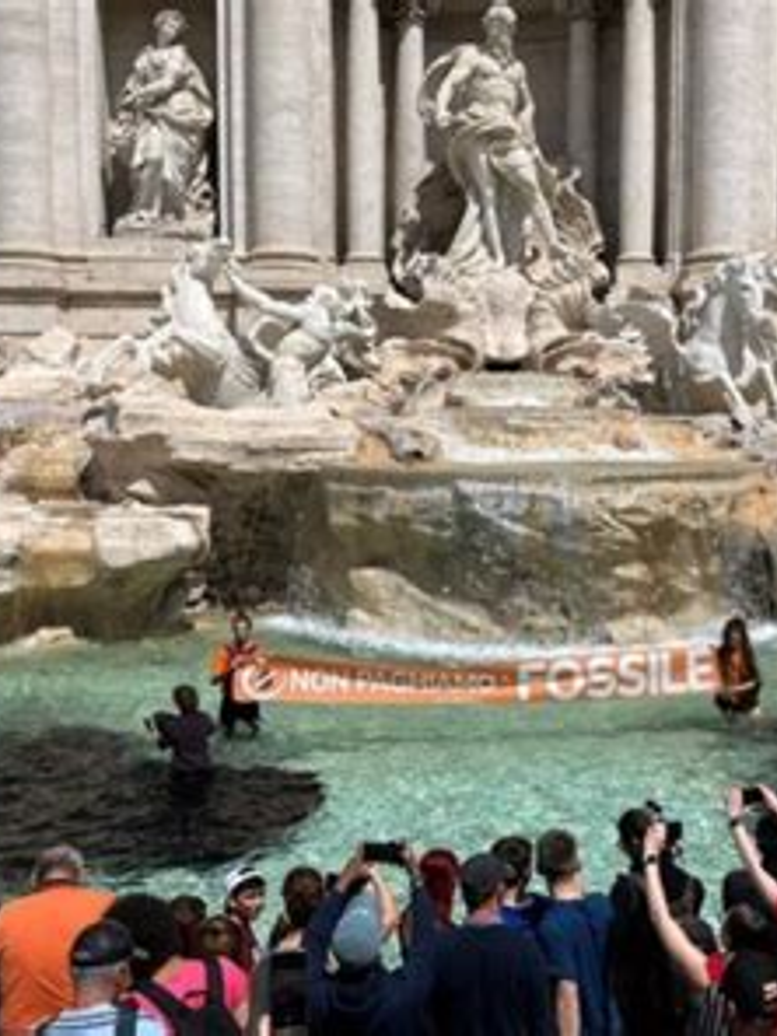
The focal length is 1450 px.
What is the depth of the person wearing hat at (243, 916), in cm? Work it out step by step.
Opposite edges: (251, 863), (242, 966)
Physical size ~ 31.5 cm
Size in pixels = sqrt((251 - 242)**2 + (966 - 863)**2) = 103 px
Depth = focal length * physical size / size in pixels = 1450 * 31.5 / 103 = 443.4 cm
